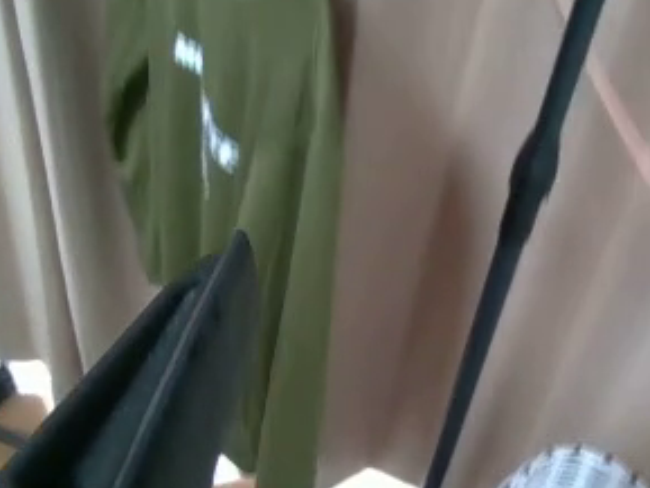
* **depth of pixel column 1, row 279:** 107.4 cm
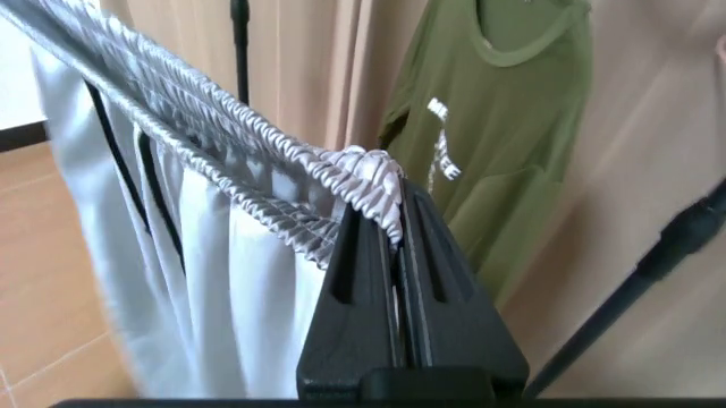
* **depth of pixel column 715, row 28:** 39.9 cm
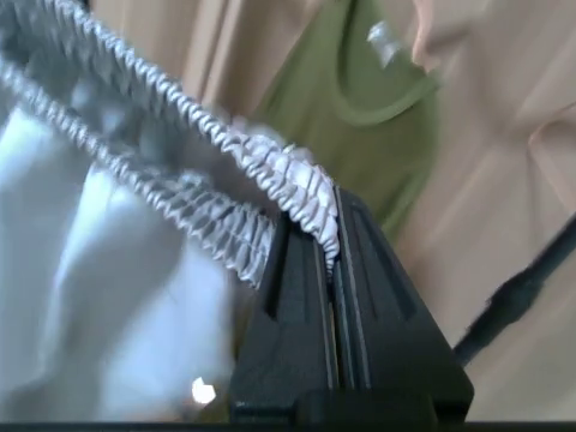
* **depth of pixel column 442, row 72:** 50.9 cm
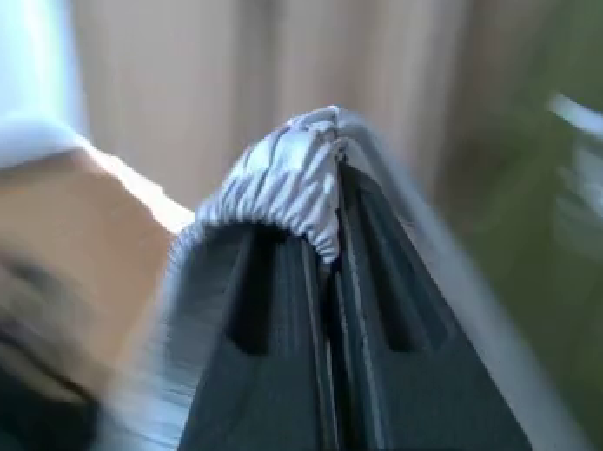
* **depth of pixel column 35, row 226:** 150.8 cm
